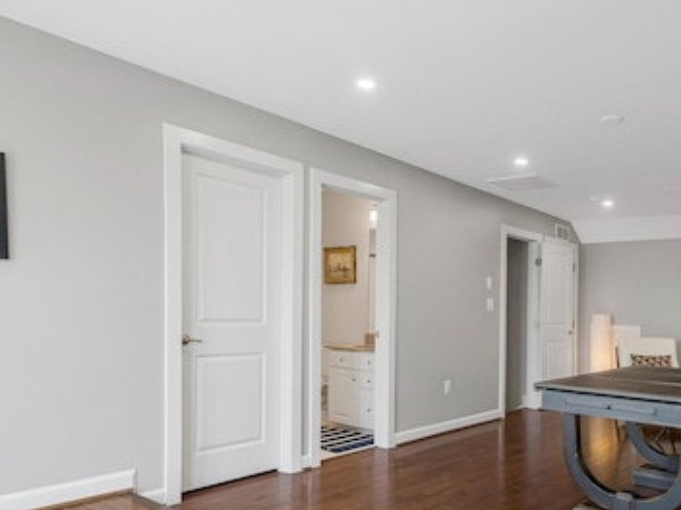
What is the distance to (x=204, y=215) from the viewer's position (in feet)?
12.3

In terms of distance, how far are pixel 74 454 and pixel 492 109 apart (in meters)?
2.97

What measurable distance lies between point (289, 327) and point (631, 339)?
14.3 feet

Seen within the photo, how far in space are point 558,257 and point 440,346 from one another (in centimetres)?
256

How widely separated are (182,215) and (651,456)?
3.31 m

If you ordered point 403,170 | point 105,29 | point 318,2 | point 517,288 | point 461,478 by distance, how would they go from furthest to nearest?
point 517,288 > point 403,170 > point 461,478 > point 105,29 > point 318,2

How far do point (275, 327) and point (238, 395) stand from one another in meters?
0.51

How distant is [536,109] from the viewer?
348 cm

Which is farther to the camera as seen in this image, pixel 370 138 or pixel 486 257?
pixel 486 257

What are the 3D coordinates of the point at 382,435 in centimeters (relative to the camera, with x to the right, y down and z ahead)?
(35, 148, 460)

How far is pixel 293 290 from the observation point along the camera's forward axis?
4000 mm

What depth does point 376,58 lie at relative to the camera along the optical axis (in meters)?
3.02

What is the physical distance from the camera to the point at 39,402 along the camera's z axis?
2967 mm

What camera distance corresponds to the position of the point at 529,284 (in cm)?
654

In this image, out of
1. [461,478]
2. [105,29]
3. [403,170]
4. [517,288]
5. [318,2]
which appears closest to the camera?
[318,2]

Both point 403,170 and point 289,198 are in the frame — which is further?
point 403,170

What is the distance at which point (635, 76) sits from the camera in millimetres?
2899

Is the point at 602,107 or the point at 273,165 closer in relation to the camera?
the point at 602,107

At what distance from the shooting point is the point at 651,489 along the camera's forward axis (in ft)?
10.6

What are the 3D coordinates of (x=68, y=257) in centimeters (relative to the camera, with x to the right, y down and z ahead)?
(-128, 4, 311)

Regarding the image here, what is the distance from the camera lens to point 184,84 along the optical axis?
11.8 ft

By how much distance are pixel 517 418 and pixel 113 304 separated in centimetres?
423

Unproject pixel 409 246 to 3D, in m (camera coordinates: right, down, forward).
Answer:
(0.60, -0.06, 4.88)
